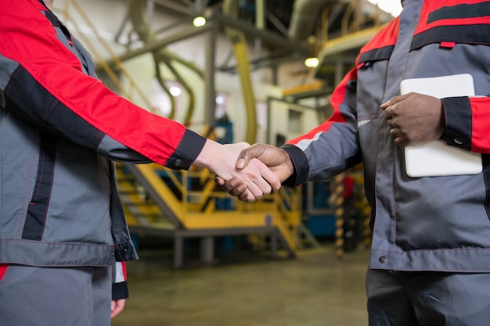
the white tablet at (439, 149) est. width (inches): 7.2
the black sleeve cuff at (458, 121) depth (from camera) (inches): 59.3
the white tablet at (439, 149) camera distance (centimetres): 156.1
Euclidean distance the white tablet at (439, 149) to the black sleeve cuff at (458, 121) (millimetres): 89
